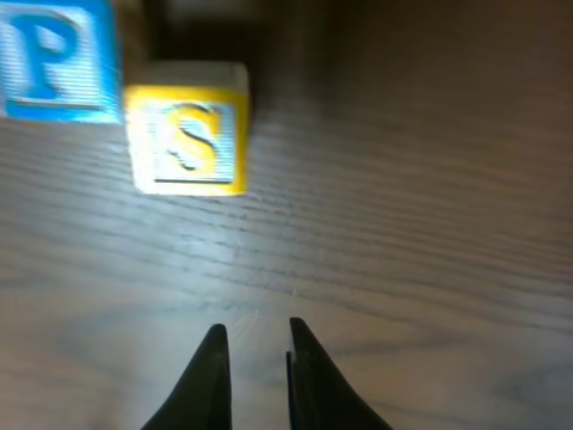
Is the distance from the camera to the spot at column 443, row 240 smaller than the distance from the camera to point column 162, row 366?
Yes.

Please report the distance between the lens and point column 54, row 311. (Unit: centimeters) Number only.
16.5

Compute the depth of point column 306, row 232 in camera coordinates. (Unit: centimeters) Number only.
15.2

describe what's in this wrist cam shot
A blurry view of a brown wood-grain surface with a blue-framed letter P block and a yellow-framed letter S block at the upper left, and two black gripper fingers at the bottom.

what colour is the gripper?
black

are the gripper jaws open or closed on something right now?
open, nothing between them

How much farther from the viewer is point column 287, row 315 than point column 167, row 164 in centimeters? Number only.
7.6

